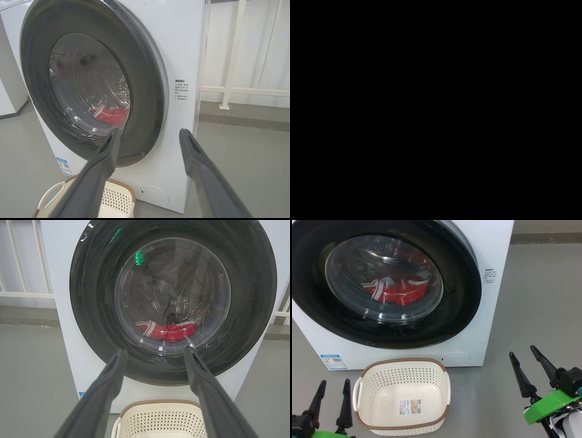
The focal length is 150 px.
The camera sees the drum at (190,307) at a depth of 433 mm.
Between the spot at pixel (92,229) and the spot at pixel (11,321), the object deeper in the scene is the spot at pixel (11,321).
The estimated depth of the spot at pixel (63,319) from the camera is 396 mm.
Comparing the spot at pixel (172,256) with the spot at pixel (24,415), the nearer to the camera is the spot at pixel (172,256).
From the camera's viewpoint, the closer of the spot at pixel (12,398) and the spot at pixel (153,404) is the spot at pixel (153,404).
